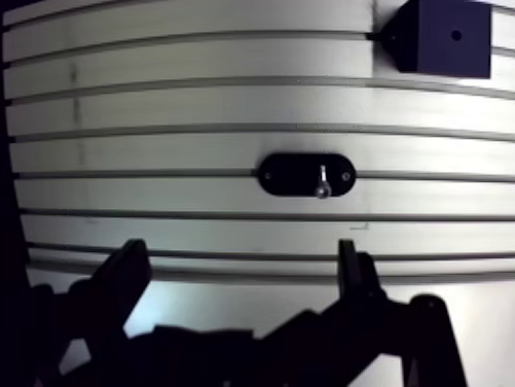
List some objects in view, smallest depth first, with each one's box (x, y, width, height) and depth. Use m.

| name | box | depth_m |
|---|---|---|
| metal eye bolt | [315, 166, 17, 33] | 0.384 |
| black oval plate | [257, 153, 100, 44] | 0.417 |

